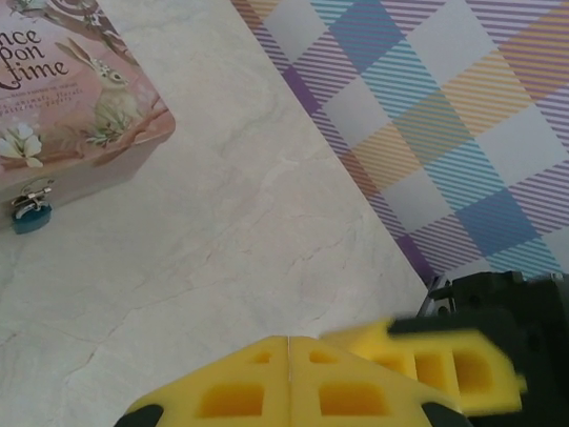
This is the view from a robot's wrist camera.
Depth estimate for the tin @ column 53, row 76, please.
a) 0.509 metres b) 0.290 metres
b
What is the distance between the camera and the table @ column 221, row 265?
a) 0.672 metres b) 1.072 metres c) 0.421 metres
c
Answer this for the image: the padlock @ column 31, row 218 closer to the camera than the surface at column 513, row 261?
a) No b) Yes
b
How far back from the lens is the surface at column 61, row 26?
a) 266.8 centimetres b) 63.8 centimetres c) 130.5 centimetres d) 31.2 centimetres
d
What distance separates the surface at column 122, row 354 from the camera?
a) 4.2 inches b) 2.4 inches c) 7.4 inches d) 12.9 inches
d
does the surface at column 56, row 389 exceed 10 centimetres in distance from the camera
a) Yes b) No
a
